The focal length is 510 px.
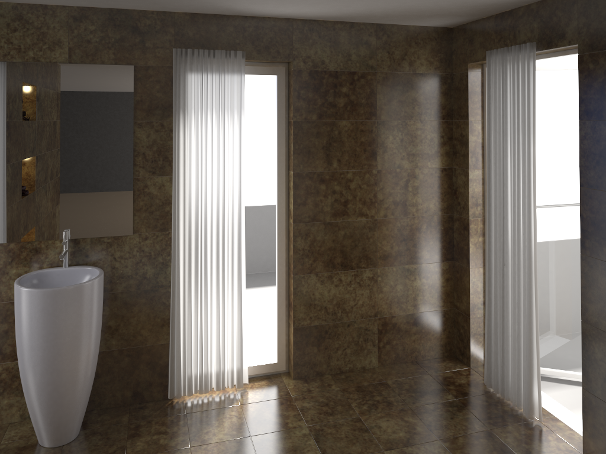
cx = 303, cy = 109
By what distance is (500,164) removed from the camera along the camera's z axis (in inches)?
130

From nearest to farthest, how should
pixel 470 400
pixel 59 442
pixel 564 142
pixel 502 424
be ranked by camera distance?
pixel 59 442 < pixel 502 424 < pixel 470 400 < pixel 564 142

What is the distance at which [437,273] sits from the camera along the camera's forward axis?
3848 millimetres

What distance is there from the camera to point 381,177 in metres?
3.73

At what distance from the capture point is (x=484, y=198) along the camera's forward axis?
12.3 ft

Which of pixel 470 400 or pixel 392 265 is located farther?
pixel 392 265

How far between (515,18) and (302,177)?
1745 millimetres

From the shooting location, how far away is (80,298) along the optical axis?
2770 mm

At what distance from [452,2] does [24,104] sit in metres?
2.64

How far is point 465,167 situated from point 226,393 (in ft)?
7.39

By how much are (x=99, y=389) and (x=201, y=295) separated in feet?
2.68

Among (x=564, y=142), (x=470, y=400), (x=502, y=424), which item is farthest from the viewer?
(x=564, y=142)

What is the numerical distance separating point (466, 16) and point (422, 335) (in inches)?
92.5

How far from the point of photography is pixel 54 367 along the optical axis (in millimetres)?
2708

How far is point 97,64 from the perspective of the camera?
3.19m

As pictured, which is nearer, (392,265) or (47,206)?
(47,206)

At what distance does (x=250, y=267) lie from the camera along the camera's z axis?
6042mm

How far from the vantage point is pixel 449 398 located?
3279 millimetres

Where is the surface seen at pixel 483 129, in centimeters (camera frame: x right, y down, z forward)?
(133, 14, 375)

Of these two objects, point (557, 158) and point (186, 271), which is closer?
point (186, 271)

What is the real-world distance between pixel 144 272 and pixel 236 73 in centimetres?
141

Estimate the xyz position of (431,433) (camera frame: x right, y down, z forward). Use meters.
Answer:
(0.73, 1.85, 2.92)

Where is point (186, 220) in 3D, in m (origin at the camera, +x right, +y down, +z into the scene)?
(-0.76, 0.72, 3.32)
